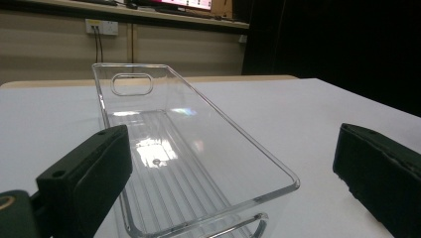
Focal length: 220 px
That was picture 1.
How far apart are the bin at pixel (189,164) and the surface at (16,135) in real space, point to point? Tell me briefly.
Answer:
Estimated: 7.8 inches.
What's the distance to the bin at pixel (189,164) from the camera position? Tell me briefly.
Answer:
Roughly 9.6 inches.
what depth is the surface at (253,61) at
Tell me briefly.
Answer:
Close to 61.6 inches.
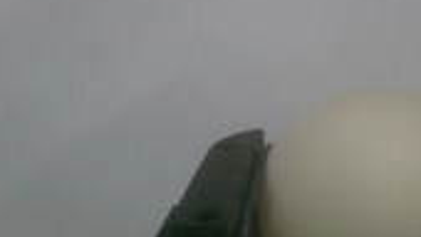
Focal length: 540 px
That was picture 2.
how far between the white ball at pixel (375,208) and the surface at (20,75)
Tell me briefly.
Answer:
Estimated: 7.0 inches.
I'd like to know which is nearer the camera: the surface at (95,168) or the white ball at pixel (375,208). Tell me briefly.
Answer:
The white ball at pixel (375,208).
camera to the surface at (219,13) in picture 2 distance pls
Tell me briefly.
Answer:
Approximately 9.4 inches.
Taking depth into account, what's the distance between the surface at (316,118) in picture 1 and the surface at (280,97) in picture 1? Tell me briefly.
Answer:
Looks like 3.9 inches.
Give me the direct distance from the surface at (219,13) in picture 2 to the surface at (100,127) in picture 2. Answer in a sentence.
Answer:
I'd say 2.9 inches.
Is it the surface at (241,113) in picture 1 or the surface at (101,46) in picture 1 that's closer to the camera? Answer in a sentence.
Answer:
The closer one is the surface at (241,113) in picture 1.
